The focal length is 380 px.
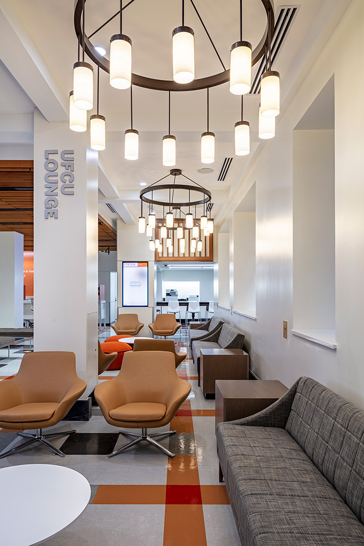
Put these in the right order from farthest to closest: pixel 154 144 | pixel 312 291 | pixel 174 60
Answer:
pixel 154 144
pixel 312 291
pixel 174 60

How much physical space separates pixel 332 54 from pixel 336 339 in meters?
2.15

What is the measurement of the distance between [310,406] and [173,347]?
114 inches

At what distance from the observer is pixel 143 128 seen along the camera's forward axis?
4.64m

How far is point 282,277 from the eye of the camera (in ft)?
13.8

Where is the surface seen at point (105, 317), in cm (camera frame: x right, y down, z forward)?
(-307, 178, 1513)

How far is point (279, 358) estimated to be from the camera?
430 cm

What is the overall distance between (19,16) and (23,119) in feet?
5.51

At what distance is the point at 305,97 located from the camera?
3.45m

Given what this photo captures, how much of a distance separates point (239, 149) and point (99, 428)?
3189 millimetres

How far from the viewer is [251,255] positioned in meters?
8.02

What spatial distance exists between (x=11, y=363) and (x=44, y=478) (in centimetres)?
636

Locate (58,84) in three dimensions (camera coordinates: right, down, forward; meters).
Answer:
(-1.28, -1.94, 3.92)

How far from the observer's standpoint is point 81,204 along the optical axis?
4426 mm

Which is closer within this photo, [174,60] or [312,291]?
[174,60]

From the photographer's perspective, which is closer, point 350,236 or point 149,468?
point 350,236

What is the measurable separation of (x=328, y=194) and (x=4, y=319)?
10307 millimetres

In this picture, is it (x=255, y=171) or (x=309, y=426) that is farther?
(x=255, y=171)

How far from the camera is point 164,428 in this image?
4129 millimetres

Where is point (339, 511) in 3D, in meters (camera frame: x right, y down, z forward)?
(0.74, 1.12, 1.78)

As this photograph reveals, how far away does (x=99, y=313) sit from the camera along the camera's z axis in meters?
14.8

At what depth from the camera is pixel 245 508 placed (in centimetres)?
181

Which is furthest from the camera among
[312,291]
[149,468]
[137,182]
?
[137,182]
